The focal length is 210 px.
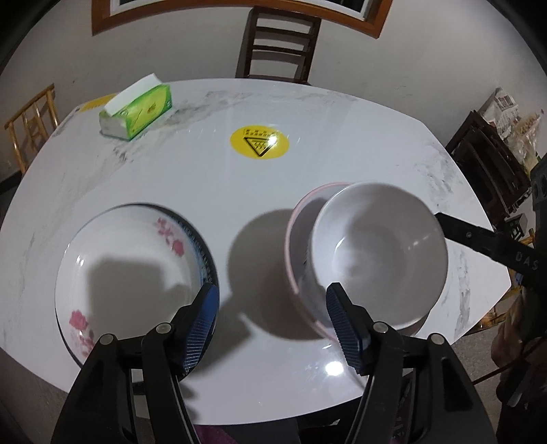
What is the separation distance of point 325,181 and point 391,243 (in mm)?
159

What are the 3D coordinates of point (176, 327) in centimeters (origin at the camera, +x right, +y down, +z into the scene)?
(-3.9, 3.9, 7.3)

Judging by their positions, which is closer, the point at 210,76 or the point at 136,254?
the point at 136,254

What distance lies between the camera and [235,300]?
0.200 metres

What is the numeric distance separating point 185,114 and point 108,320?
38.0 centimetres

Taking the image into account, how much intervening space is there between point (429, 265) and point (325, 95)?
550mm

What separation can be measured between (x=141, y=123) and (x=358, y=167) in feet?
1.320

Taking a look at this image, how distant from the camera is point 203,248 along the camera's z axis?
0.615 feet

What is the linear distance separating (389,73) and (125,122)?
1456 millimetres

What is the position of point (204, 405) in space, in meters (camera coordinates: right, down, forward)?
(-0.064, 0.164, 0.142)

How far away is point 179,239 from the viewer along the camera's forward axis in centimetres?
18.4

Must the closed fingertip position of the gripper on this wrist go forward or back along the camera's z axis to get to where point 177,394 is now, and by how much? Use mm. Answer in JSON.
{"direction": "back", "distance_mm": 87}

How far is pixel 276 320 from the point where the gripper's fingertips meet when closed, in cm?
8.5

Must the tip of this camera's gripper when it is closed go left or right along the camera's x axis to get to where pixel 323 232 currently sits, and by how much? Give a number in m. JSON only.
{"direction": "right", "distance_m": 0.039}

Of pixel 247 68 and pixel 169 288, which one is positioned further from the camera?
pixel 247 68

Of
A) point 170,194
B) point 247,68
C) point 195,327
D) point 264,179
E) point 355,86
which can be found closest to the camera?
point 195,327

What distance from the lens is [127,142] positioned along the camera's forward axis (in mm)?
289

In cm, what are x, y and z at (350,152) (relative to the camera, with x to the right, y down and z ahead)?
(14.7, -15.2, 36.1)

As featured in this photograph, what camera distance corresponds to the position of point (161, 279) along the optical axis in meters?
0.184

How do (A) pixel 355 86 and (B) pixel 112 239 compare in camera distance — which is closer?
(B) pixel 112 239

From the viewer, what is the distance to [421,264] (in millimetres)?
154

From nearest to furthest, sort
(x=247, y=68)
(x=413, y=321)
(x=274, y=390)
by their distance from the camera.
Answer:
(x=413, y=321)
(x=274, y=390)
(x=247, y=68)

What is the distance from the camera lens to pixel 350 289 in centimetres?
17.3

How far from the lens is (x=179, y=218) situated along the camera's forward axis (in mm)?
198

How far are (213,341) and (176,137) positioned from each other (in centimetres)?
31.5

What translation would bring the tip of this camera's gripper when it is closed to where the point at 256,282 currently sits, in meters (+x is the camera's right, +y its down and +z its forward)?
(-0.016, 0.017, 0.083)

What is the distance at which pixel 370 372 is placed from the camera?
0.191 feet
